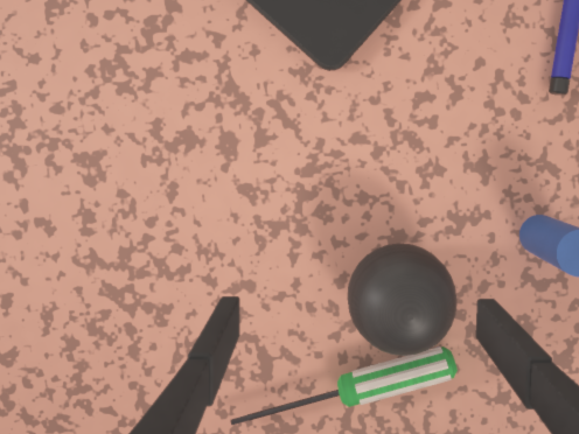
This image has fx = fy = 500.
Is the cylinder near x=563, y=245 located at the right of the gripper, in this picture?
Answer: yep
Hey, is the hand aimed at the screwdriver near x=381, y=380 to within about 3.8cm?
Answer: nope
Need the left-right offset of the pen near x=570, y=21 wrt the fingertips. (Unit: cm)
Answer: Roughly 12.7cm to the right for the pen near x=570, y=21.
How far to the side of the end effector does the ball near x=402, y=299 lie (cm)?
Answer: 2.8cm to the right, roughly.
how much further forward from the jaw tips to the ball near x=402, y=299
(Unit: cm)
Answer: 10.2cm or so.
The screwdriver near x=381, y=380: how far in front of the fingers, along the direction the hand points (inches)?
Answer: 5.4in in the pointing direction.
